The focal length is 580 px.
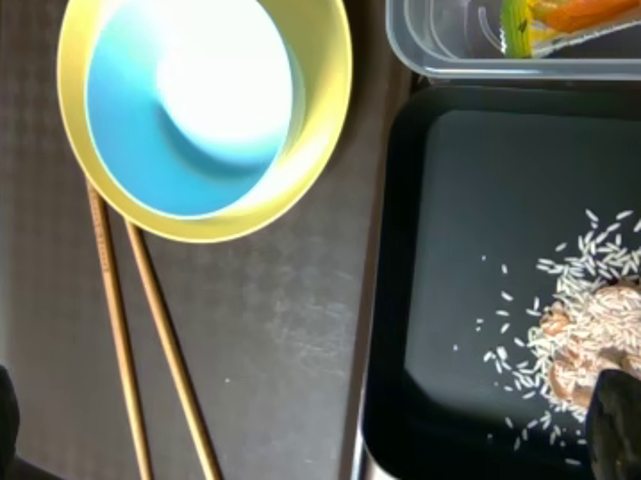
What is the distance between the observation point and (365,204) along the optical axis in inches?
12.00

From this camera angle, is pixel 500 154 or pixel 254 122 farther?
pixel 254 122

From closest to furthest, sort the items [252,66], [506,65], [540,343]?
[506,65] → [540,343] → [252,66]

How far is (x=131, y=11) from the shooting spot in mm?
284

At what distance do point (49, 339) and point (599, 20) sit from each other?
38.1 cm

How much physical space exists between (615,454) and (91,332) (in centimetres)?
35.7

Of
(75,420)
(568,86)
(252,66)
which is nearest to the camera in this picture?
(568,86)

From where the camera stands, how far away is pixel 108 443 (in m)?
0.397

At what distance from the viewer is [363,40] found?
290 mm

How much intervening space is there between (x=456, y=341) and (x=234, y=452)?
157mm

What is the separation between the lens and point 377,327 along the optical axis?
0.970ft

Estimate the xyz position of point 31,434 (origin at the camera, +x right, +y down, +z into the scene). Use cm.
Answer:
(-21.3, 14.3, 42.3)

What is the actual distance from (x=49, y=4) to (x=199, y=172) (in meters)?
0.156

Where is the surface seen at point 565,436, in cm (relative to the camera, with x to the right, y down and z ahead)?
(11.8, 9.5, 29.0)

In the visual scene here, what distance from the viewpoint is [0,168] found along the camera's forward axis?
0.390 meters

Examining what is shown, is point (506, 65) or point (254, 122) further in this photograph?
point (254, 122)

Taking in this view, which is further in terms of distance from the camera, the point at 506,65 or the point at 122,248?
the point at 122,248

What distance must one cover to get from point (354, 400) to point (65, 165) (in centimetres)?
23.5

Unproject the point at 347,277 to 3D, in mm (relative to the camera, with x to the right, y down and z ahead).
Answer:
(14, 20, 315)

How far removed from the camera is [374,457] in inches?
11.21

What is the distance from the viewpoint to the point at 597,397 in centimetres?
9.7

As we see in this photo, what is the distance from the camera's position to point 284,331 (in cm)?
33.4

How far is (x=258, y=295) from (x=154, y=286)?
7.2cm
